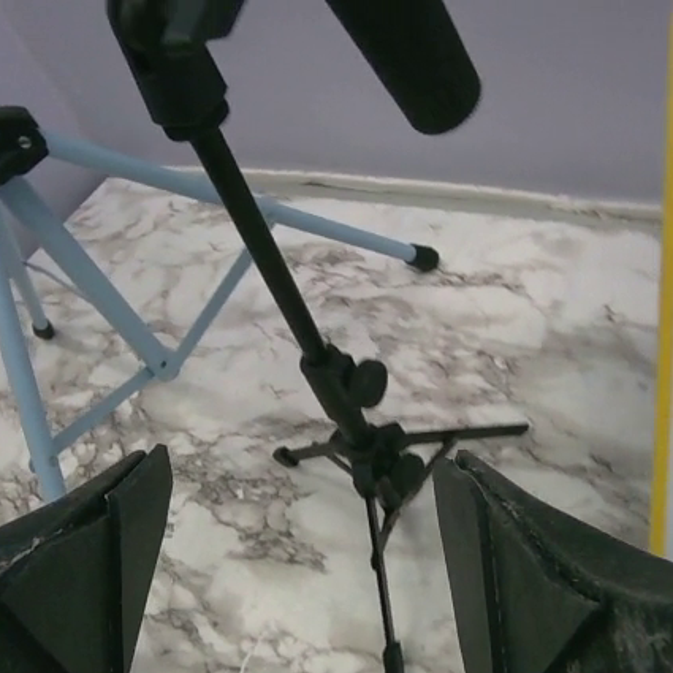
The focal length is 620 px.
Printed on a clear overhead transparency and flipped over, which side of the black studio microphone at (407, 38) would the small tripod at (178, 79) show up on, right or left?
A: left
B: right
B
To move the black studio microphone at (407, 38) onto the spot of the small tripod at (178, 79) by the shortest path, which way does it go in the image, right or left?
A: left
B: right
A
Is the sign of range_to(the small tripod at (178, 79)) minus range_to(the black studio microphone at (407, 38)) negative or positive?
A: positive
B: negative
B
